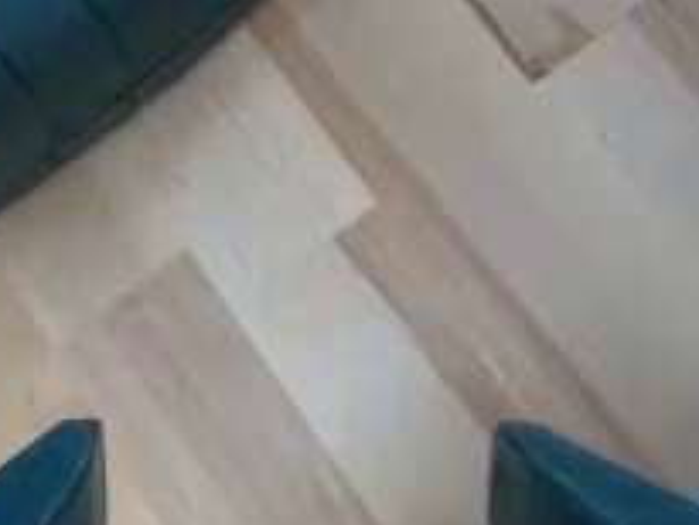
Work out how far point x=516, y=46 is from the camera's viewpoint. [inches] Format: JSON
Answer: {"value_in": 10.5}
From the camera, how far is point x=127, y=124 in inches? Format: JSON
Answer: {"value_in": 11.1}
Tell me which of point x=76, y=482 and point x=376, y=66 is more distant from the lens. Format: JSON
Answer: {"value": "point x=376, y=66"}
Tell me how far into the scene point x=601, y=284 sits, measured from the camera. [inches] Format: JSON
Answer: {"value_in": 10.1}
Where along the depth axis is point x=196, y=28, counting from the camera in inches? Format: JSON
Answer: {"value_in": 10.2}
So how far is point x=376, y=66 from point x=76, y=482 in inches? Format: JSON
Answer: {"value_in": 7.7}
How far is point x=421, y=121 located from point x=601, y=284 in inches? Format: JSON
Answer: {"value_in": 2.2}
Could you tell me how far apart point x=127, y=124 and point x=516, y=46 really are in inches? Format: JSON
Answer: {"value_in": 3.8}
